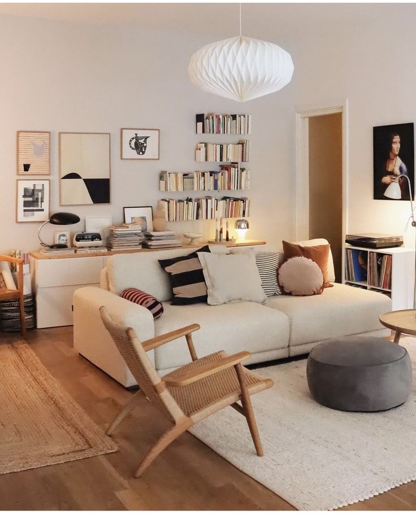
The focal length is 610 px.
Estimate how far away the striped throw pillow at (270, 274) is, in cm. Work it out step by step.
Opposite edges: (267, 252), (268, 297)
Actual size ≈ 36.9 cm
Apparent size = √((268 - 267)² + (297 - 252)²) = 45 px
Depth = focal length · actual size / apparent size = 610 · 36.9 / 45 = 500.2 cm
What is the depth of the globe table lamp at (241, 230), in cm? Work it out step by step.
Opposite edges: (241, 218), (241, 242)
Actual size ≈ 27.0 cm
Apparent size = 242 - 218 = 24 px
Depth = focal length · actual size / apparent size = 610 · 27.0 / 24 = 686.2 cm
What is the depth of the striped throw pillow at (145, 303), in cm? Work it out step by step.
Opposite edges: (124, 289), (162, 314)
Actual size ≈ 30.7 cm
Apparent size = √((162 - 124)² + (314 - 289)²) = 45 px
Depth = focal length · actual size / apparent size = 610 · 30.7 / 45 = 416.2 cm
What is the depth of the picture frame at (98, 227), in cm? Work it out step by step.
Opposite edges: (84, 225), (111, 225)
Actual size ≈ 27.2 cm
Apparent size = 111 - 84 = 27 px
Depth = focal length · actual size / apparent size = 610 · 27.2 / 27 = 614.5 cm
